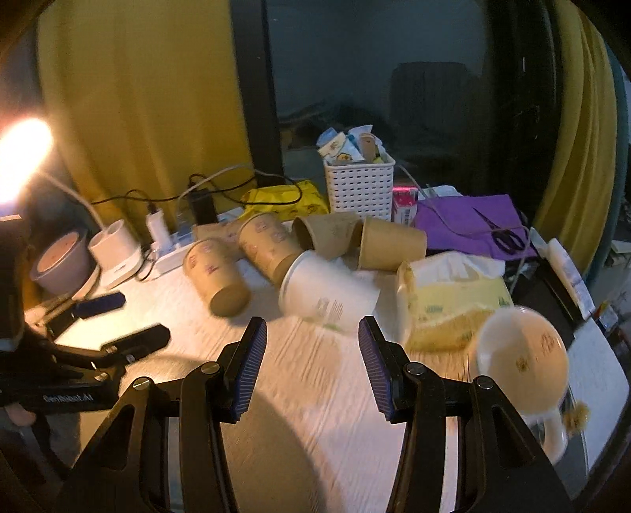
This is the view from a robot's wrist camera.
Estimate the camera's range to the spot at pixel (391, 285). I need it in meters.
The depth is 0.287 m.

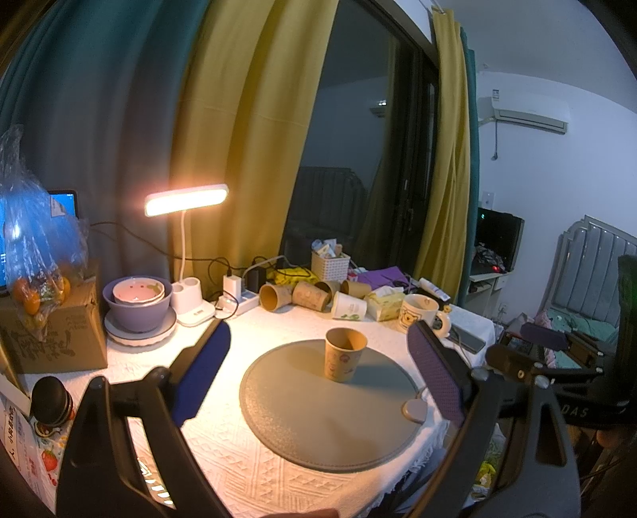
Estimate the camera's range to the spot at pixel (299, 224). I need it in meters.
The depth is 0.981 m.

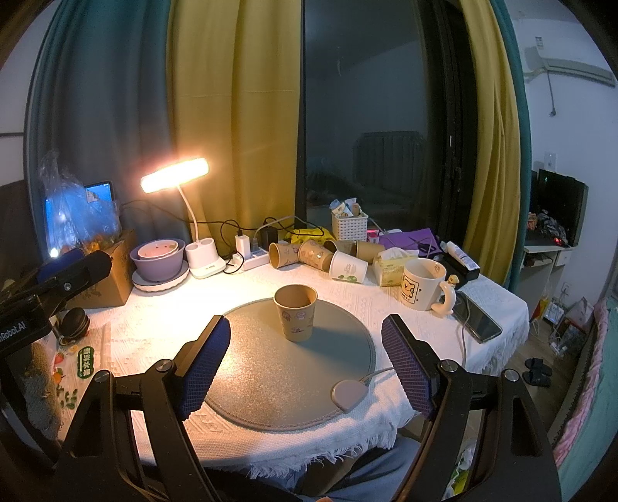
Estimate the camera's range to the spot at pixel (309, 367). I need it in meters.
The depth is 0.341 m.

